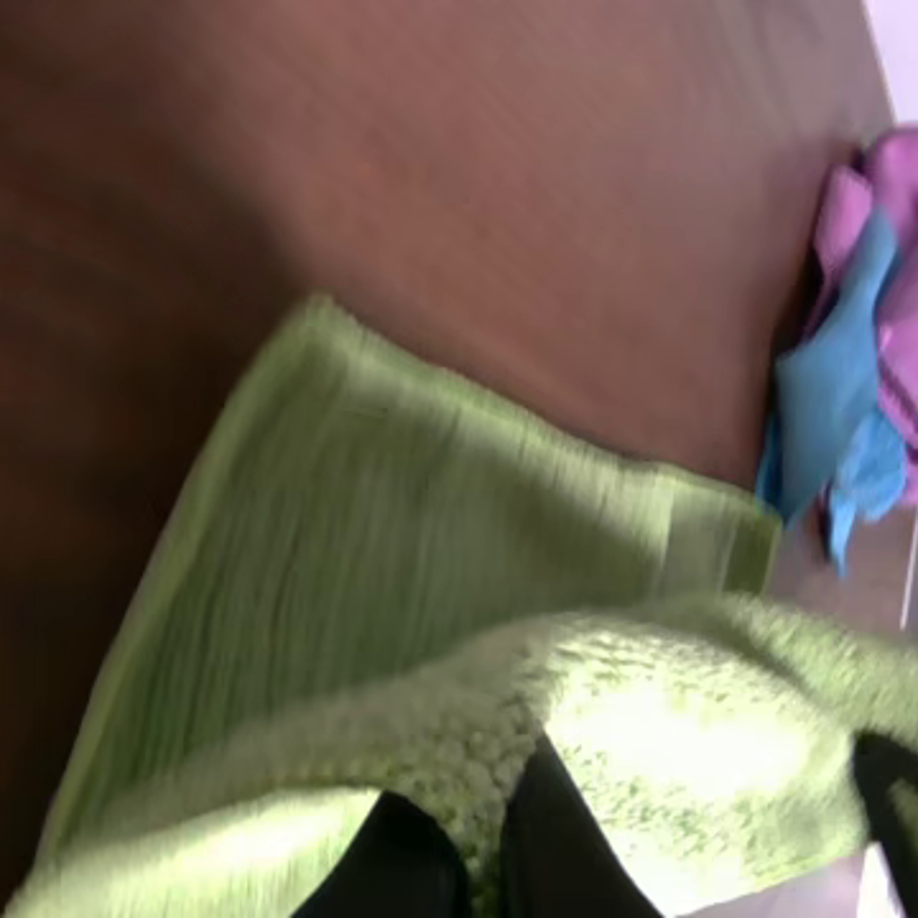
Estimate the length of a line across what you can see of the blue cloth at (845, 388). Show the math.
Physical size ~ 16.1 cm
Edges: (827, 506), (872, 213)
Size in the image = sqrt((872 - 827)**2 + (506 - 213)**2) = 296 px
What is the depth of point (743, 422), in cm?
36.0
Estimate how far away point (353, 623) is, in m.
0.163
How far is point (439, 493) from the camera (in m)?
0.184
